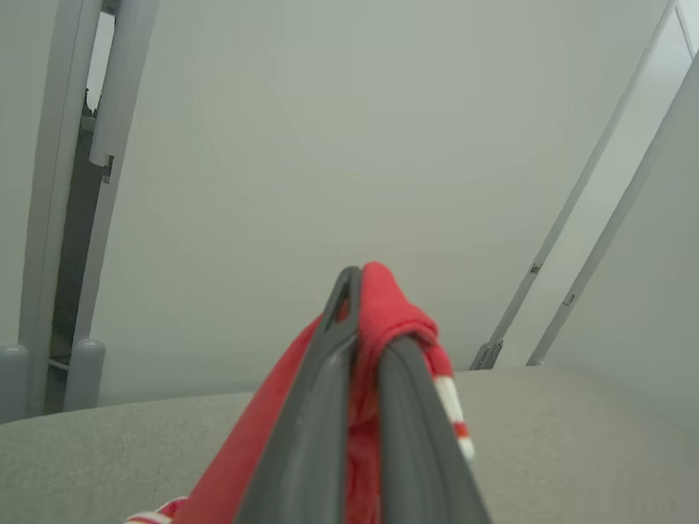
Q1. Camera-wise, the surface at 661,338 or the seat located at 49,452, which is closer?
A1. The seat located at 49,452.

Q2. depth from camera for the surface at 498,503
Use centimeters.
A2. 31.5 centimetres.

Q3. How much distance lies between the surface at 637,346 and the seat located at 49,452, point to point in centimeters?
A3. 100.3 centimetres.

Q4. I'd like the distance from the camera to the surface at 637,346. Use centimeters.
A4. 76.1 centimetres.

